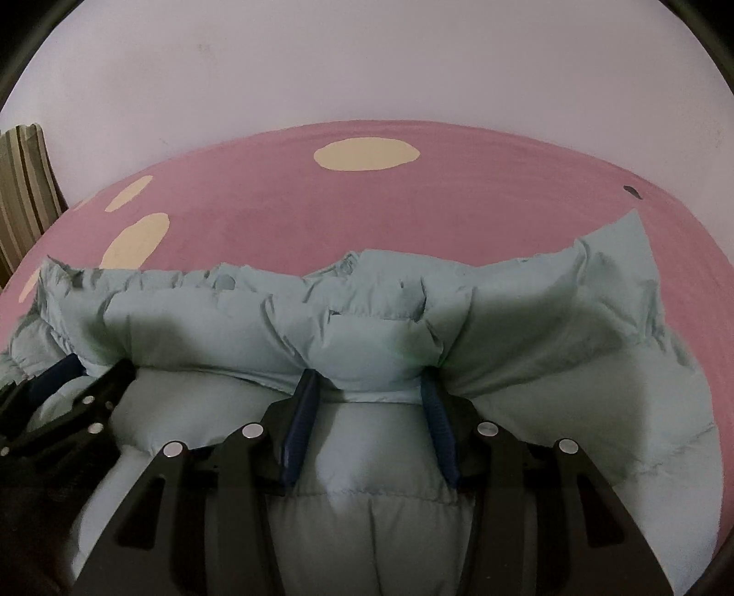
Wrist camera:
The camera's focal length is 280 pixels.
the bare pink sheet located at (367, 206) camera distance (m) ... 0.18
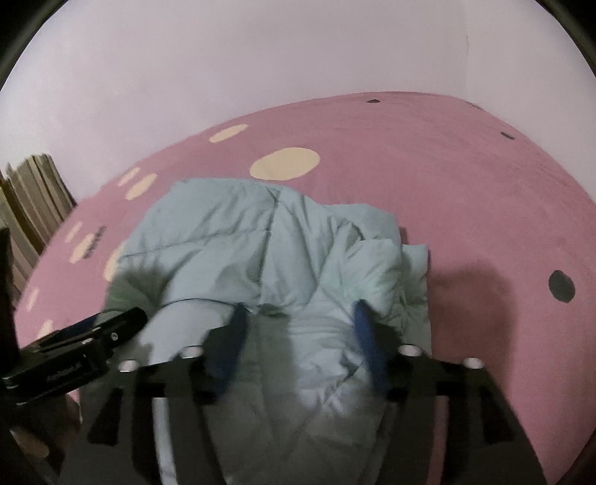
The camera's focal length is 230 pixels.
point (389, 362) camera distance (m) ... 0.07
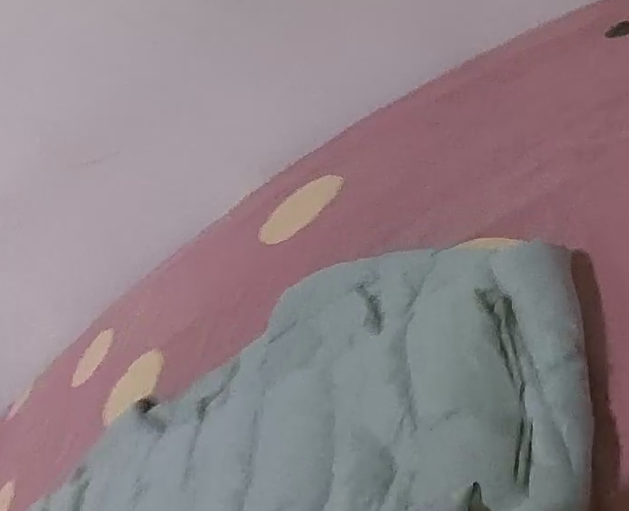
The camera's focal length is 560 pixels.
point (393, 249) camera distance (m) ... 0.42
